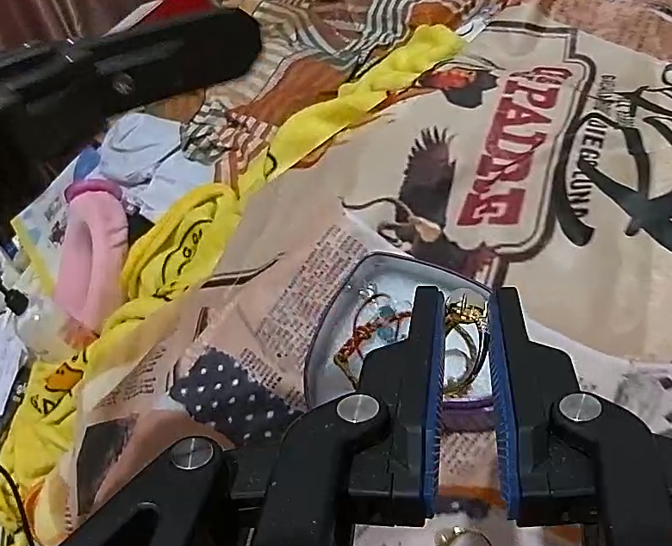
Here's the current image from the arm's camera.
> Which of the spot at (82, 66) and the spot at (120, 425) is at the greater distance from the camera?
The spot at (120, 425).
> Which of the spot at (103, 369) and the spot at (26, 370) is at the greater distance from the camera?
The spot at (26, 370).
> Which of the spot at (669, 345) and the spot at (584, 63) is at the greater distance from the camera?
The spot at (584, 63).
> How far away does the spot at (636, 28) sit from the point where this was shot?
404 millimetres.
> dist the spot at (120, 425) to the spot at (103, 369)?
131 millimetres.
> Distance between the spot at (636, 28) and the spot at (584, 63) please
66 millimetres.
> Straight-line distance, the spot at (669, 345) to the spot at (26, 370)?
749 millimetres.
